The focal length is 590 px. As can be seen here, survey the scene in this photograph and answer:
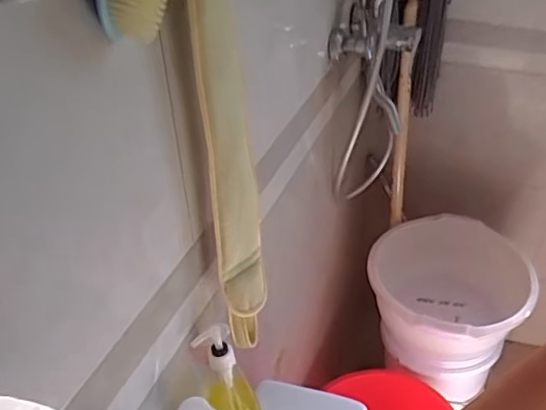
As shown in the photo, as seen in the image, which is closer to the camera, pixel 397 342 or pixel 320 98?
pixel 320 98

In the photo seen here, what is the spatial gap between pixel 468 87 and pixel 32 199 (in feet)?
3.840

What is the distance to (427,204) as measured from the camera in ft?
5.021

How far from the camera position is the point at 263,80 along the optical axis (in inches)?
51.26

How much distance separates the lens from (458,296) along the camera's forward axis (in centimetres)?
145.5

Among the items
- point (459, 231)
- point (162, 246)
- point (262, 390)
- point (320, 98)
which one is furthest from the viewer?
point (459, 231)

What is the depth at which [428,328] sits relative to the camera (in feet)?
3.922

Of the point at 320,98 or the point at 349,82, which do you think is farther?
the point at 349,82

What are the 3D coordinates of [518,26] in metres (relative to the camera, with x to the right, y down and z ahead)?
(0.590, -0.428, 1.384)

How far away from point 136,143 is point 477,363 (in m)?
1.081

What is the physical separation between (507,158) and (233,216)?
1.042m

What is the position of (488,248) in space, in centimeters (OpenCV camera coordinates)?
(58.0, 11.3, 151.0)

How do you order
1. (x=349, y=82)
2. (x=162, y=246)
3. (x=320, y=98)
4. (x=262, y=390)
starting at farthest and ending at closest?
(x=349, y=82) → (x=320, y=98) → (x=262, y=390) → (x=162, y=246)

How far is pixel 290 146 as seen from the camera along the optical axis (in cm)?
105.1

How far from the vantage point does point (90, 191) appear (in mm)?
561

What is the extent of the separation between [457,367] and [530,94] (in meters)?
0.703

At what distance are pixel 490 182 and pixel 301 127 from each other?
702 millimetres

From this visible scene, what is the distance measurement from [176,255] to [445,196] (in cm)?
104.3

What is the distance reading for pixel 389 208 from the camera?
159.8 centimetres

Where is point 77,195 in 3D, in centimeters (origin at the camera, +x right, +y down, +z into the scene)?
(-17.0, -0.6, 55.9)

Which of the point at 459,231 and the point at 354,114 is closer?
the point at 354,114

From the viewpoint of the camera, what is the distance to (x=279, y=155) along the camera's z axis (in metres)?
1.048

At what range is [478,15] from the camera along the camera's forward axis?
1385 mm
